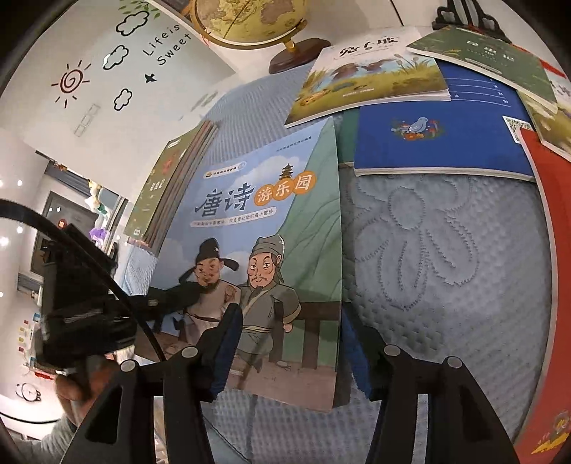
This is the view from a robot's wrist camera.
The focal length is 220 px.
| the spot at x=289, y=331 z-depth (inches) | 5.1 |
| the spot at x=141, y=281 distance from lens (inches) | 11.6 |
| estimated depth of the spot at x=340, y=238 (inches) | 5.3 |
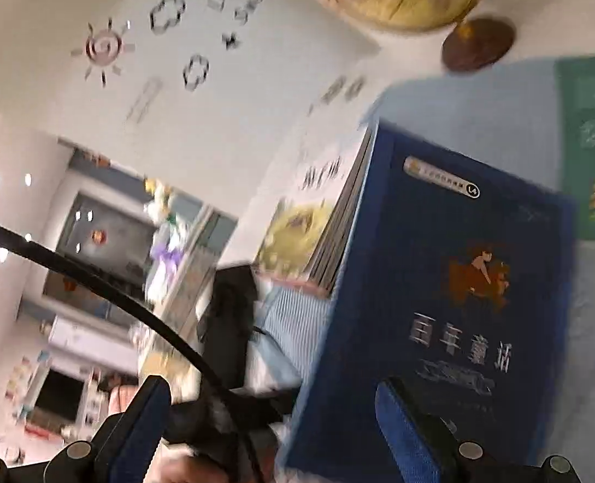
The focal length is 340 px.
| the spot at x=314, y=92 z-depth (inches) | 68.7 |
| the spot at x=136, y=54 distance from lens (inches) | 53.8 |
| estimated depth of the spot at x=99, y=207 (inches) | 152.5 |
